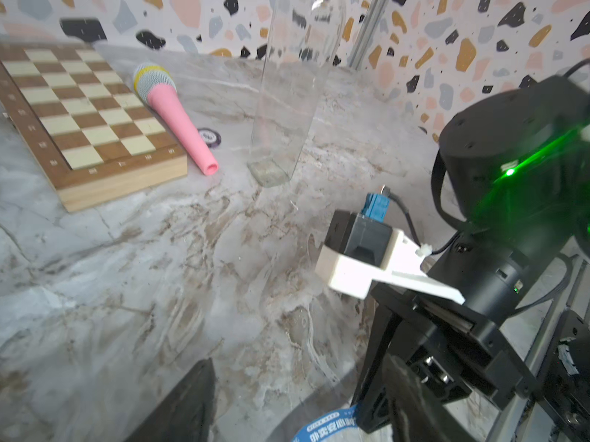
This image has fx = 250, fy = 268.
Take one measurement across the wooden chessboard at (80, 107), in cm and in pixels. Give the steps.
Real span: about 13.4 cm
Edge pixels: (25, 141), (123, 81)
Span in pixels = sqrt((123 - 25)^2 + (141 - 81)^2) = 115 px
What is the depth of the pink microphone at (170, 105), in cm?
31.9
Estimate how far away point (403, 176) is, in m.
0.48
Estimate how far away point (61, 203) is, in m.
0.23
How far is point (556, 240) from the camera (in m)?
0.15
